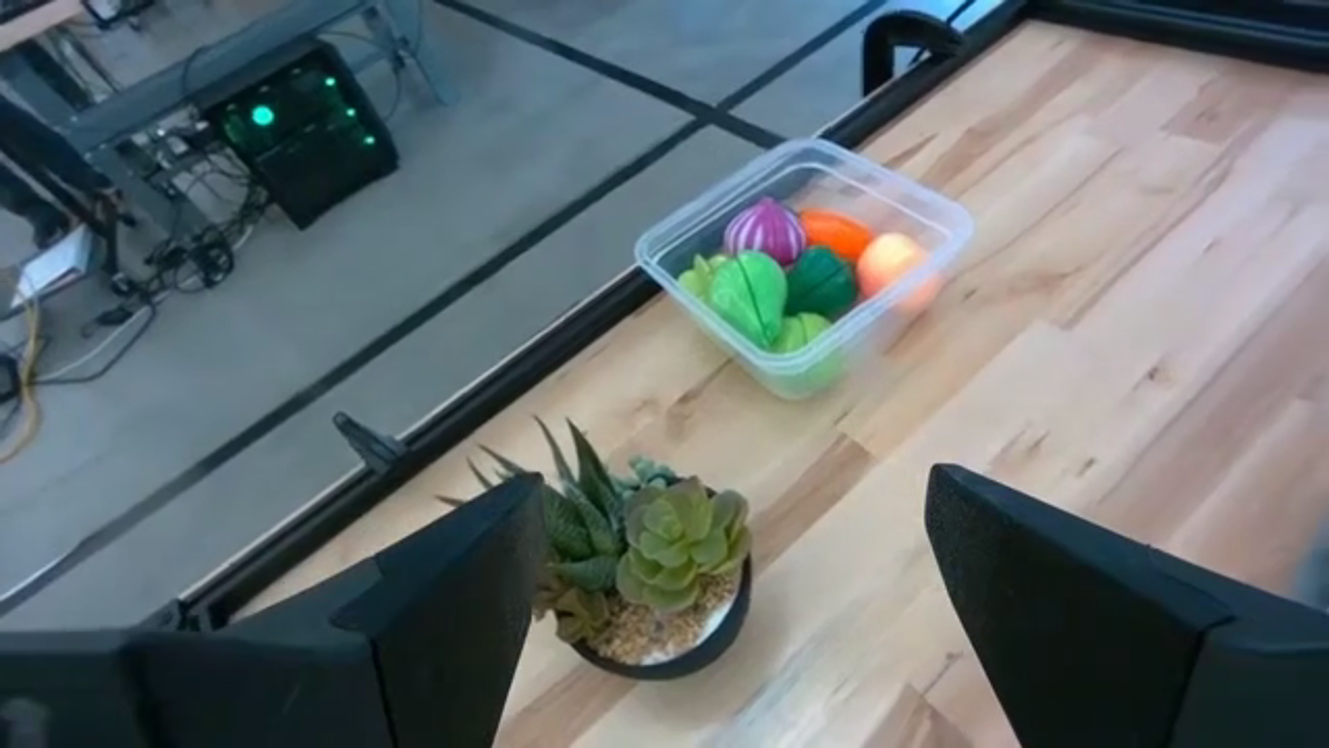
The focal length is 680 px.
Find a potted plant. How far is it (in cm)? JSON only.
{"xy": [644, 593], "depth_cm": 30.8}
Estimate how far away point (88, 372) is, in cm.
231.7
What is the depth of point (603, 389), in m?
0.491
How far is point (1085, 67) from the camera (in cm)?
58.3
